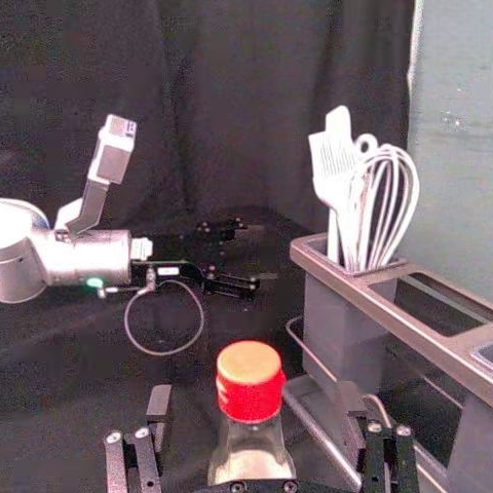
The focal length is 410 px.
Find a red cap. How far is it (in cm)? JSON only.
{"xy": [251, 379], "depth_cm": 16.9}
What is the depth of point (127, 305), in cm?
54.6
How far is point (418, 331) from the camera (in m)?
0.213
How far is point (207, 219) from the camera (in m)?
0.860
